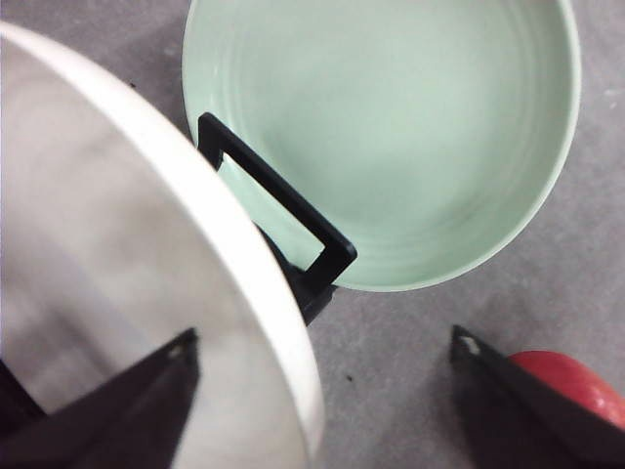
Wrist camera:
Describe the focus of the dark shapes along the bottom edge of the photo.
Blurry and out of focus
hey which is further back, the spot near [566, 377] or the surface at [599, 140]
the surface at [599, 140]
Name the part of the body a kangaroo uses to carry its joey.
Its pouch
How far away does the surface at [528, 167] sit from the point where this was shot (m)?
roughly 0.202 m
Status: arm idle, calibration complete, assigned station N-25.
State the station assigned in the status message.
Station N-25
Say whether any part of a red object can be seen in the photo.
Yes, part of a red object is visible.
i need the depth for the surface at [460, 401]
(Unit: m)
roughly 0.118 m
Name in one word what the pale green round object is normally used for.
Serving
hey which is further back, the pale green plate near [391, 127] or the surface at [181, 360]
the pale green plate near [391, 127]
